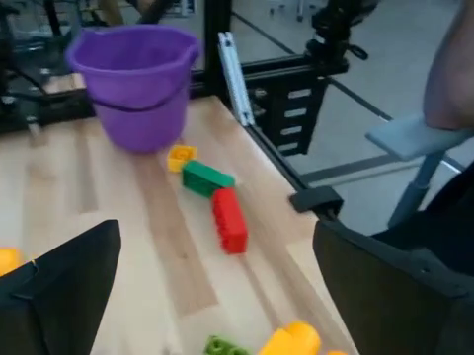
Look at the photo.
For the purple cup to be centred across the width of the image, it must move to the right.
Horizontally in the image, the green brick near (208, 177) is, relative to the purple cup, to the right.
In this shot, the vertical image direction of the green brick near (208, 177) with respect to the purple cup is down.
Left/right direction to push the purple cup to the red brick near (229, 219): right.
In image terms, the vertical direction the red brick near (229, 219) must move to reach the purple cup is up.
